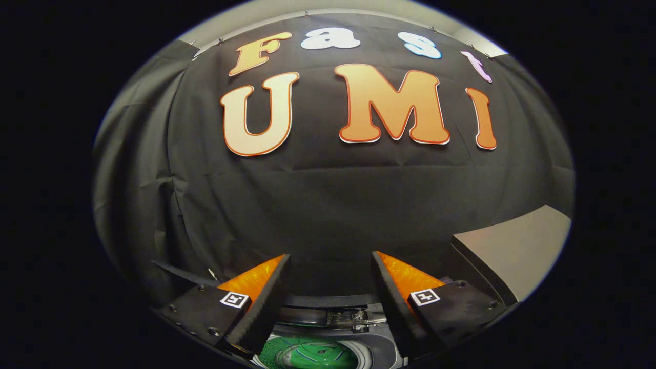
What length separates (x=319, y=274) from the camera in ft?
1.88

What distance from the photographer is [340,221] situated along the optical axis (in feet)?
1.71

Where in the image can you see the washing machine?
(359, 328)

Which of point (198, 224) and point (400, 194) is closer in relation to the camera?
point (400, 194)

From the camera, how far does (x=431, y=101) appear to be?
1.347ft

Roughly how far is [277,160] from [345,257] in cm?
43.4

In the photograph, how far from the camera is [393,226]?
507mm

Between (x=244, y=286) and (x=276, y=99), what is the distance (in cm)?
58.0

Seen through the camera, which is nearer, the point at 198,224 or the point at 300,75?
the point at 300,75

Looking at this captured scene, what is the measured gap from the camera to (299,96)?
1.478 ft

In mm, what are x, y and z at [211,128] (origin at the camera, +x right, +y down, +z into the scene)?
(-490, -291, 507)

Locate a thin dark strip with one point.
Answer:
(179, 274)

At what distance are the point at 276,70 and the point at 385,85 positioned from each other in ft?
1.31

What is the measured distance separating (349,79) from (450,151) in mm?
426

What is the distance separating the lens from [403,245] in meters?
0.52

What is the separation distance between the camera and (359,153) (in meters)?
0.47

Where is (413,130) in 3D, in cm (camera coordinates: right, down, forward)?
(24.8, -21.3, 43.9)

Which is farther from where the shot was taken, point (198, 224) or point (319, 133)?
point (198, 224)

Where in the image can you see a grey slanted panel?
(517, 251)

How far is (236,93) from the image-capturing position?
18.24 inches
